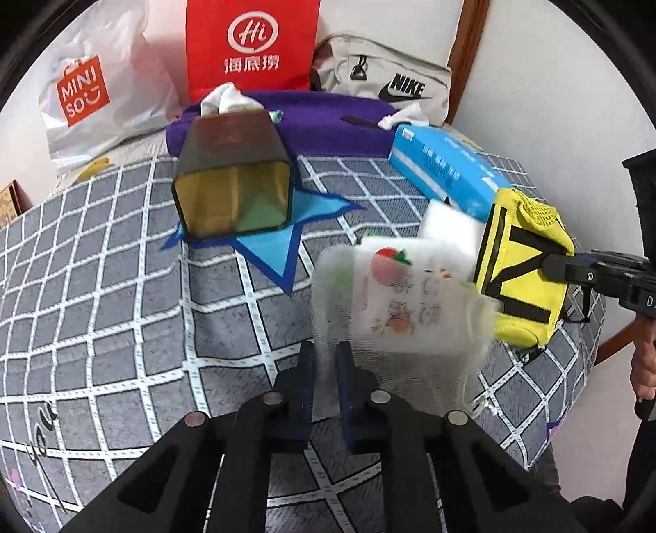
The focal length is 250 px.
Query: Estimate how far from the lens the spot at (155, 120) is.
Result: Around 27.0 cm.
Query: I'm trying to figure out if the spot at (345, 391) or the bed at (123, 308) is closer to the camera. Which?
Result: Should be the spot at (345, 391).
Query: Depth-wise, which is further back, the spot at (504, 402) or the spot at (153, 386)?
Result: I'd go with the spot at (504, 402).
Query: Depth estimate for the spot at (509, 410), please.
Result: It's 12.6 cm away.
